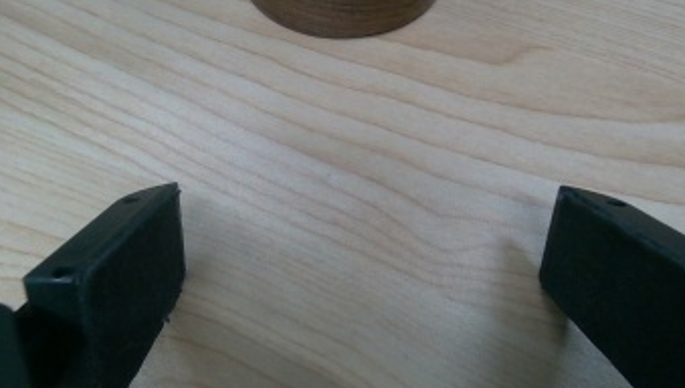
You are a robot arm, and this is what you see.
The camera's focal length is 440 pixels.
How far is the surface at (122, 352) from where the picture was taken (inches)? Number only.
2.6
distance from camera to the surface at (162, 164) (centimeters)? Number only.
11.4
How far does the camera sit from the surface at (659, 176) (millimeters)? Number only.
119
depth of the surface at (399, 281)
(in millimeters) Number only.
103
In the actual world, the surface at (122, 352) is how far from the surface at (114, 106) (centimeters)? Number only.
8.2
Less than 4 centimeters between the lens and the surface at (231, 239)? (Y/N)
N
